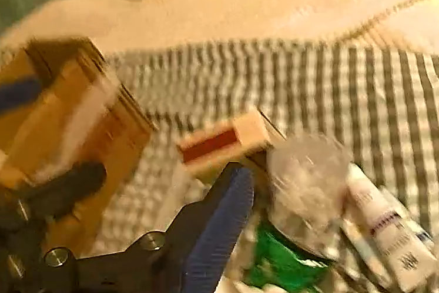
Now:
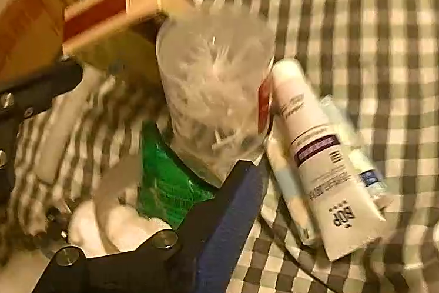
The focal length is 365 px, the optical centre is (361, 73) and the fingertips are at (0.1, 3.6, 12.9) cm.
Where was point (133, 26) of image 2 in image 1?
[248, 155]
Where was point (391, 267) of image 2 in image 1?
out of view
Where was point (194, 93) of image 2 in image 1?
[294, 197]
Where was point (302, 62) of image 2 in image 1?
[359, 164]
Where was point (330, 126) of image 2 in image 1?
[392, 207]
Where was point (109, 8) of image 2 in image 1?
[222, 140]
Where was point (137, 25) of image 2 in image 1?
[251, 153]
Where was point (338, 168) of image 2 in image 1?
[402, 233]
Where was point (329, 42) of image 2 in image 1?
[376, 148]
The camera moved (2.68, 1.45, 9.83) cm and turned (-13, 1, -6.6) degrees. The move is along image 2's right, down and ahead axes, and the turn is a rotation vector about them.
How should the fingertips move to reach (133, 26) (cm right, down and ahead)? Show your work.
In image 1: (248, 155)
Lens distortion: too large to triangulate
Depth by eye ≈ 16.5 cm
Right of the camera ≈ -12.1 cm
Down from the camera ≈ -2.5 cm
From the fingertips = (right, down, depth) − fingertips = (-12.1, -2.5, 16.5) − (0.1, 3.6, 12.9) = (-12.2, -6.1, 3.6) cm
Is that point where the fingertips would close? no
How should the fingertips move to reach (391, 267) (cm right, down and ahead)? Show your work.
In image 1: out of view, so can't triangulate
Depth by eye ≈ 15.8 cm
Right of the camera ≈ 1.4 cm
Down from the camera ≈ 9.4 cm
From the fingertips = (right, down, depth) − fingertips = (1.4, 9.4, 15.8) − (0.1, 3.6, 12.9) = (1.3, 5.8, 2.9) cm
Is that point where the fingertips would close? no
